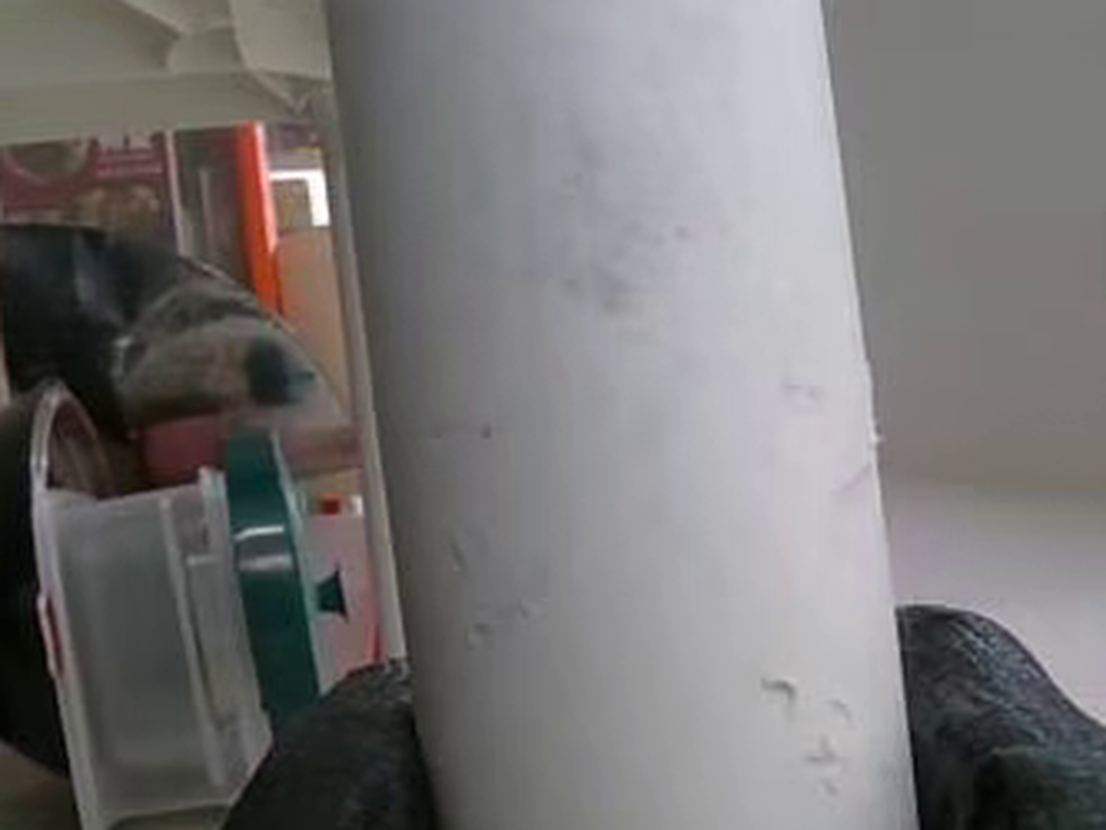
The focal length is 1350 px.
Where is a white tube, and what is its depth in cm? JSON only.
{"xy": [572, 4], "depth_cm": 6.6}
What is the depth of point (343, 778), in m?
0.073
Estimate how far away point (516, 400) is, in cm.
6.9
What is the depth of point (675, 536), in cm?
6.9
